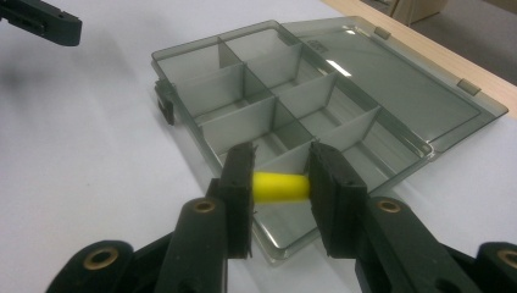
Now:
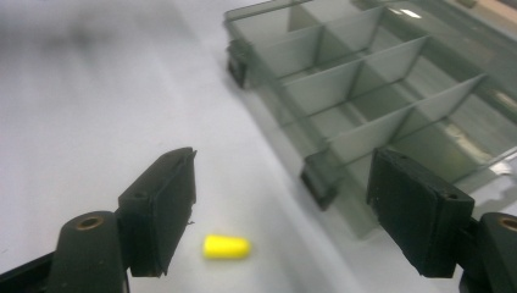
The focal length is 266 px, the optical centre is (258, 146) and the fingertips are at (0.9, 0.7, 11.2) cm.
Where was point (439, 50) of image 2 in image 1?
[347, 83]
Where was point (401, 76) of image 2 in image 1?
[323, 104]
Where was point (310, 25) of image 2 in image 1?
[235, 62]
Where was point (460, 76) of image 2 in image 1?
[365, 106]
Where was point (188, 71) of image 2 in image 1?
[121, 108]
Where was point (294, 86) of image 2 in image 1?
[211, 124]
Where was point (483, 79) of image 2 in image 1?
[380, 110]
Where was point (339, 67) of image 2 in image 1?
[255, 104]
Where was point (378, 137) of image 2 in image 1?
[297, 164]
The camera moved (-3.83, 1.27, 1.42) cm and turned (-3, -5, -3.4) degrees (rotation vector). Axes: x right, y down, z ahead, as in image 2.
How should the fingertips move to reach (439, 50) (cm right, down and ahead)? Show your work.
Match in image 1: (347, 83)
Lens distortion: small
Corrected for the turn = (347, 83) rotated by (3, 5, 3.4) degrees = (379, 72)
Disparity in x = 379 - 439 = -60 px
Pixels from centre = 379 - 258 = 121 px
Depth = (focal length × move right - pixels from centre × move ahead) / disparity = (266 × (-3.83) - 121 × 1.42) / (-60) = (-1018.78 - 171.82) / (-60) = -1190.6 / (-60) = 19.8 cm
Right of the camera = (x - centre x) × depth / focal length = (439 - 258) × 19.8 / 266 = 13.5 cm
Down from the camera = (y - centre y) × depth / focal length = (50 - 146) × 19.8 / 266 = -7.1 cm
From the fingertips = (right, down, depth) - fingertips = (13.5, -7.1, 19.8) - (0.9, 0.7, 11.2) = (12.6, -7.8, 8.6) cm
Would closing now pinch that exact spot? no
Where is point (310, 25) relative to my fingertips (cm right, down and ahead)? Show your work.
Match in image 1: (235, 62)
Lens distortion: small
Corrected for the turn = (235, 62) rotated by (3, 5, 3.4) degrees = (264, 46)
Disparity in x = 264 - 310 = -46 px
Pixels from centre = 264 - 258 = 6 px
Depth = (focal length × move right - pixels from centre × move ahead) / disparity = (266 × (-3.83) - 6 × 1.42) / (-46) = (-1018.78 - 8.52) / (-46) = -1027.3 / (-46) = 22.3 cm
Right of the camera = (x - centre x) × depth / focal length = (310 - 258) × 22.3 / 266 = 4.4 cm
Down from the camera = (y - centre y) × depth / focal length = (25 - 146) × 22.3 / 266 = -10.1 cm
From the fingertips = (right, down, depth) - fingertips = (4.4, -10.1, 22.3) - (0.9, 0.7, 11.2) = (3.5, -10.8, 11.1) cm
Would closing now pinch that exact spot? no
